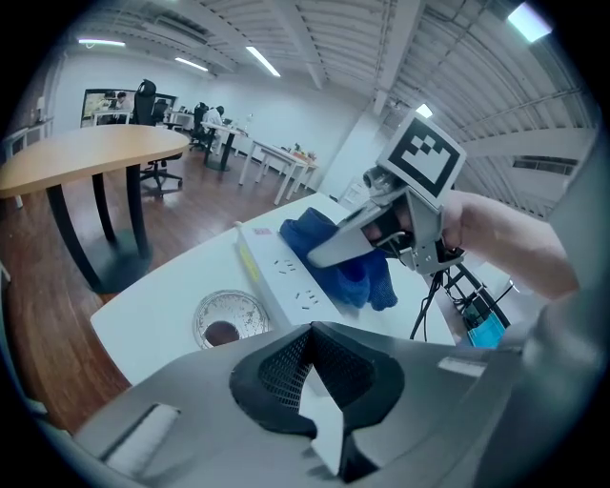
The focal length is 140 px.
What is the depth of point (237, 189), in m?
1.94
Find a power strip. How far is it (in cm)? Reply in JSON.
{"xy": [293, 298], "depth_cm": 12.5}
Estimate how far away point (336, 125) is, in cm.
270.4
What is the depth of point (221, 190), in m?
1.73
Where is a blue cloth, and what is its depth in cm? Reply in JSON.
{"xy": [360, 280], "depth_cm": 15.0}
